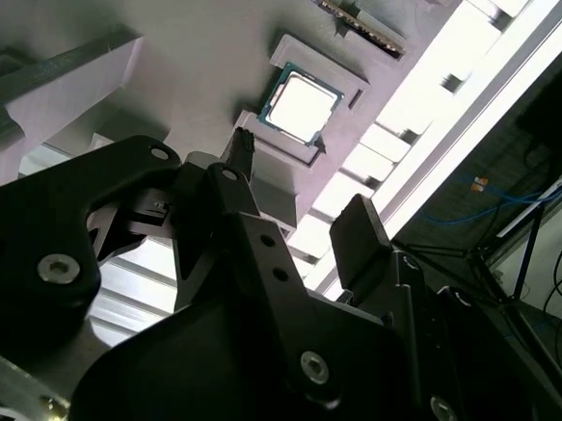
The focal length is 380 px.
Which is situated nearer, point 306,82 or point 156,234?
point 156,234

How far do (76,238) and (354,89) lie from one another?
0.601 ft

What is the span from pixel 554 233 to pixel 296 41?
129.6cm

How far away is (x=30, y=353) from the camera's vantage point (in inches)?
2.34

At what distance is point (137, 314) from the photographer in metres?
0.343

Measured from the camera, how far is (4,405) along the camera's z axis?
0.060m

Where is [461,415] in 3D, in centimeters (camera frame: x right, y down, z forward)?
(3.3, 3.8, 7.1)

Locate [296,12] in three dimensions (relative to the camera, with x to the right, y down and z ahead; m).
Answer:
(0.008, -0.107, 0.204)

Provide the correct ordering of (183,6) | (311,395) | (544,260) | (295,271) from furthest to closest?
(544,260) → (183,6) → (295,271) → (311,395)

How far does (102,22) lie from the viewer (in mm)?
206

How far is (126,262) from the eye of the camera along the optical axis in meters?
0.310

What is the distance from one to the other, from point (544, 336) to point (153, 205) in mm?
1776

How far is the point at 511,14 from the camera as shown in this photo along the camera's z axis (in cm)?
21.2

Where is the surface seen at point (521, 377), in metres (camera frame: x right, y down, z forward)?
(0.058, 0.040, 0.092)

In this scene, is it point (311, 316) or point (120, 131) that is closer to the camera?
point (311, 316)

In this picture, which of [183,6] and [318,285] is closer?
[183,6]

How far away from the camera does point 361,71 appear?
0.221 meters

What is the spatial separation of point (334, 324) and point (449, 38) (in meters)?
0.199

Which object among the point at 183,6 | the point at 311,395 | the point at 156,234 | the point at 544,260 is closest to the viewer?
the point at 311,395

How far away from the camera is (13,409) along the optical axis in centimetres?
6.0

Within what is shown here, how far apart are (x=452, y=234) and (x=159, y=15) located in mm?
1350

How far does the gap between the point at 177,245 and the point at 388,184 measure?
0.633ft

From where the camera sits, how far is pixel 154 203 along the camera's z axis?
10.6 centimetres
